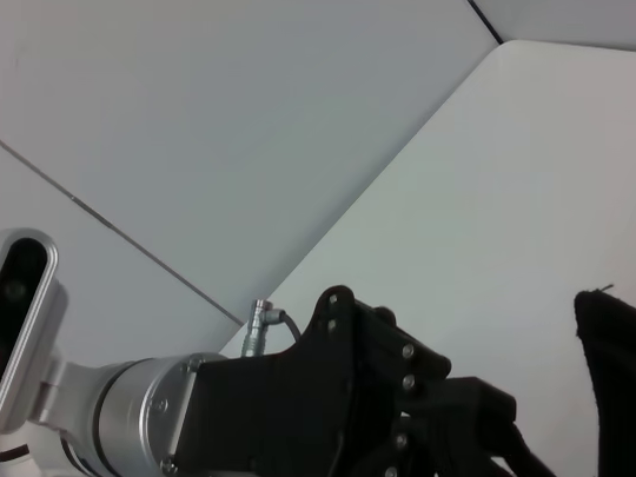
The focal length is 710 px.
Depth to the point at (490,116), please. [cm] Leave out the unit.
68.4
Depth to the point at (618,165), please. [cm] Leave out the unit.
52.9
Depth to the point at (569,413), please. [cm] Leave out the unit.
42.7
